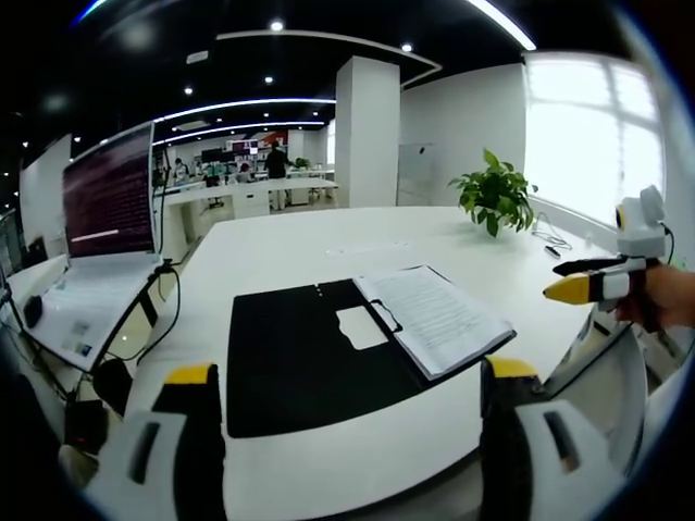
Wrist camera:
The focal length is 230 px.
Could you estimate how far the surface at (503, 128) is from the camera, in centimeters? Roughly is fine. 192
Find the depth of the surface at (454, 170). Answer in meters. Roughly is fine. 2.82
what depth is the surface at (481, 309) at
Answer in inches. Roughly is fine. 16
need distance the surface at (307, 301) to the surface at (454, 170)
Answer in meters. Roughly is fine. 3.16
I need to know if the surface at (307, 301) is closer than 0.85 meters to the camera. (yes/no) yes
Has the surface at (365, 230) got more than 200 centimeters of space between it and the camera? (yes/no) no
